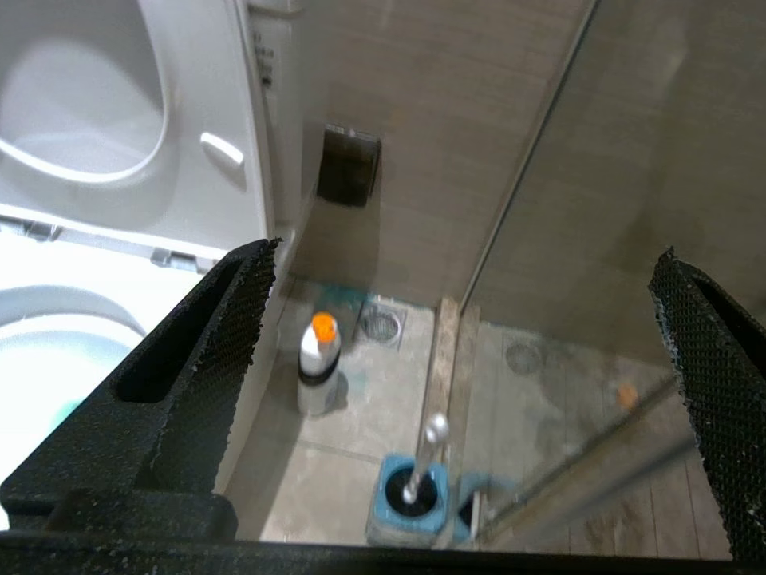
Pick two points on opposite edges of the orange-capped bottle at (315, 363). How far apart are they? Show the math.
Actual size ~ 6.2 cm
Edge pixels: (298, 362), (336, 365)
Size in pixels = sqrt((336 - 298)**2 + (365 - 362)**2) = 38 px
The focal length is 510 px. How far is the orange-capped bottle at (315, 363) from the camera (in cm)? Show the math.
Distance = focal length * actual size / size in pixels = 510 * 6.2 / 38 = 83.2 cm
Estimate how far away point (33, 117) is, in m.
0.518
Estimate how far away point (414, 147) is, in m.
0.835
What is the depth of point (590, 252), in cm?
91.9
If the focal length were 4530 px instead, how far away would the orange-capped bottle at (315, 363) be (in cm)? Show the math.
Distance = focal length * actual size / size in pixels = 4530 * 6.2 / 38 = 739.1 cm
